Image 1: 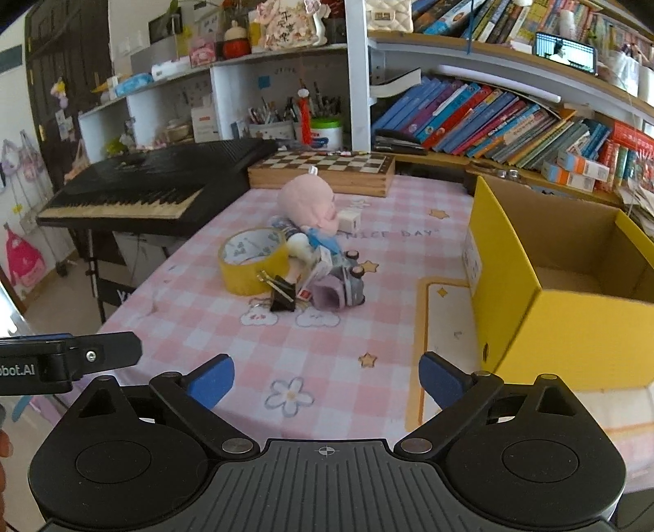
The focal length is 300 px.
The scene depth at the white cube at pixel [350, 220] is 438 mm.
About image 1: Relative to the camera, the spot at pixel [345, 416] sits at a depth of 231 mm.
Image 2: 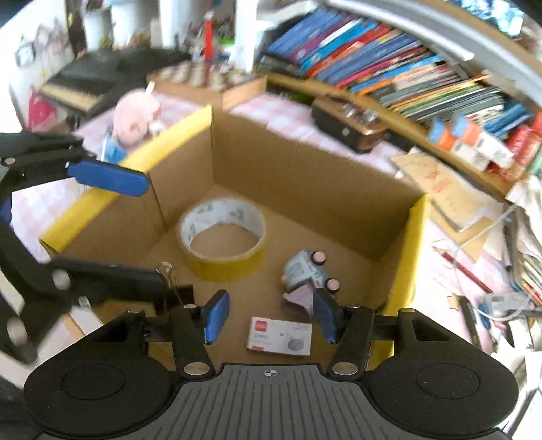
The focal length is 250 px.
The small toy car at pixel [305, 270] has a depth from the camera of 227 mm.
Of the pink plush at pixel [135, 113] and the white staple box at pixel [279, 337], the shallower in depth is the white staple box.
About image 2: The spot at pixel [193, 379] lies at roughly 51 mm from the camera.
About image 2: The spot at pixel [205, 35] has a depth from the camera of 508 mm.
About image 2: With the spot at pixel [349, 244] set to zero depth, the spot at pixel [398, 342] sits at -214 mm.
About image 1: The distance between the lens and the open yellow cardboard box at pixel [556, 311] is 164 mm.
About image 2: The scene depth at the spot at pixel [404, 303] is 131 mm.
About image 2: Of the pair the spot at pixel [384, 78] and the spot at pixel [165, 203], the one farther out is the spot at pixel [384, 78].
